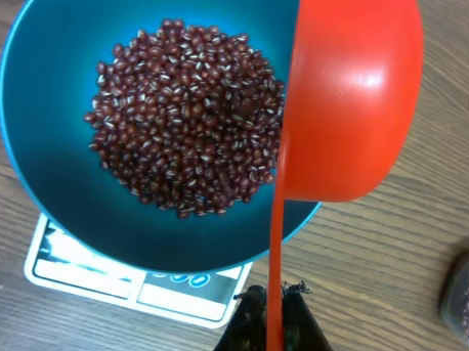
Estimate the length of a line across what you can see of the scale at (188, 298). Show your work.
Physical span ≈ 14.9 cm
Edges: (29, 248), (233, 296)
Span in the image = √((233 - 29)² + (296 - 248)²) = 210 px
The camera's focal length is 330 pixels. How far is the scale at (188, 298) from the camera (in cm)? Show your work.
Depth = focal length × physical span / span in the image = 330 × 14.9 / 210 = 23.4 cm
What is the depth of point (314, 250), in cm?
29.4
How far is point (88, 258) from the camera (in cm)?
23.7
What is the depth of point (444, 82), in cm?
31.1
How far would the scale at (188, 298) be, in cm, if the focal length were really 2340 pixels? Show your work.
Depth = focal length × physical span / span in the image = 2340 × 14.9 / 210 = 166.0 cm
